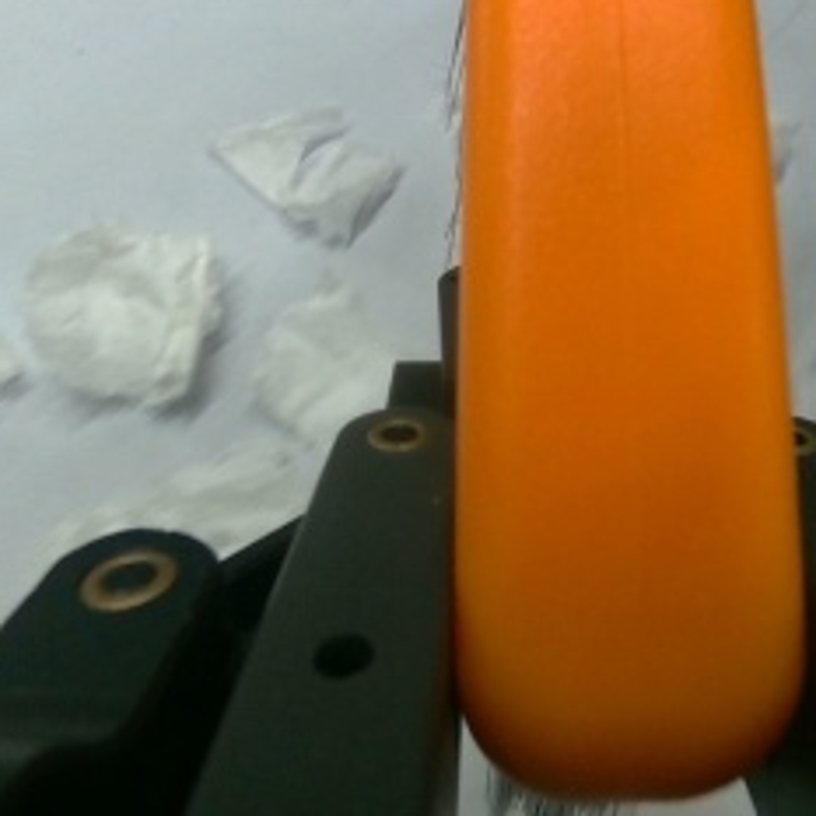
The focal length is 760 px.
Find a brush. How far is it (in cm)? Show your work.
Pixel: (628, 411)
Edge pixels: (457, 388), (786, 388)
Apparent size = 786 - 457 = 329 px
Physical size ≈ 2.8 cm
Depth = focal length · physical size / apparent size = 760 · 2.8 / 329 = 6.5 cm
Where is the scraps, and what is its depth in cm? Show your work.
Pixel: (120, 309)
Edge pixels: (21, 307), (216, 326)
Apparent size = √((216 - 21)² + (326 - 307)²) = 196 px
Physical size ≈ 4.8 cm
Depth = focal length · physical size / apparent size = 760 · 4.8 / 196 = 18.6 cm
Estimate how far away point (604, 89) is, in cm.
6.8
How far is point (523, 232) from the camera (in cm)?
6.6
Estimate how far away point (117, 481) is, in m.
0.183
